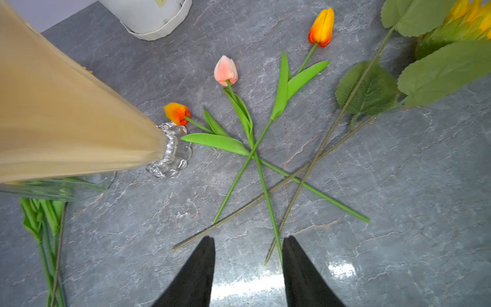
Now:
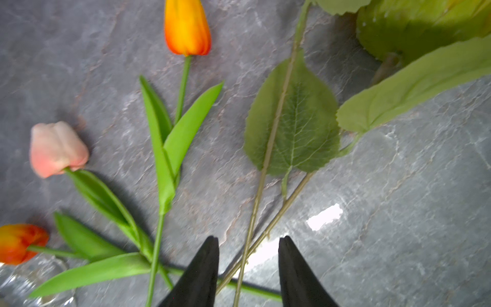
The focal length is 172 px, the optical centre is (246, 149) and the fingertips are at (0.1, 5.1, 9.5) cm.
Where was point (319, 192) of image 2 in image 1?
[372, 137]
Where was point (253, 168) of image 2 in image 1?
[333, 112]
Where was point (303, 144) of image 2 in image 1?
[371, 100]
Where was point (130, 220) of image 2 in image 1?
[250, 119]
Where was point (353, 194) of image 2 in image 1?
[396, 144]
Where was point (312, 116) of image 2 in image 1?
[380, 87]
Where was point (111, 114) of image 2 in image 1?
[256, 65]
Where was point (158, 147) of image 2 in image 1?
[284, 82]
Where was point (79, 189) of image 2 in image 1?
[228, 94]
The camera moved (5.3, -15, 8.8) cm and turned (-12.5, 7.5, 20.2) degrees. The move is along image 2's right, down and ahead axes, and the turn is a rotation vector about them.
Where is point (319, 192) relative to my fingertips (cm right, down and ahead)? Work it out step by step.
Match in image 1: (372, 137)
Lens distortion: small
Corrected for the turn = (372, 137) rotated by (12.5, -7.5, -20.2) degrees = (330, 62)
Shift in y = 62 − 192 = -130 px
Pixels from centre = 62 − 149 = -87 px
Depth = (focal length × move down − pixels from centre × move ahead) ÷ shift = (172 × (-15) − (-87) × 8.8) ÷ (-130) = (-2580 − (-765.6)) ÷ (-130) = -1814.4 ÷ (-130) = 14.0 cm
Right of the camera ≈ 5.8 cm
Down from the camera ≈ 3.3 cm
From the fingertips = (right, down, depth) − fingertips = (5.8, 3.3, 14.0) − (0.1, 5.1, 9.5) = (5.7, -1.8, 4.5) cm
Would closing now pinch that exact spot? no
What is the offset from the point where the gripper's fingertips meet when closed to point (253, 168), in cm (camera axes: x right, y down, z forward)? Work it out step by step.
Match in image 1: (333, 112)
Lens distortion: small
Corrected for the turn = (333, 112) rotated by (12.5, -7.5, -20.2) degrees = (288, 48)
Shift in y = 48 − 168 = -120 px
Pixels from centre = 48 − 149 = -101 px
Depth = (focal length × move down − pixels from centre × move ahead) ÷ shift = (172 × (-15) − (-101) × 8.8) ÷ (-120) = (-2580 − (-888.8)) ÷ (-120) = -1691.2 ÷ (-120) = 14.1 cm
Right of the camera ≈ 0.6 cm
Down from the camera ≈ 1.4 cm
From the fingertips = (right, down, depth) − fingertips = (0.6, 1.4, 14.1) − (0.1, 5.1, 9.5) = (0.5, -3.7, 4.6) cm
Would closing now pinch that exact spot? no
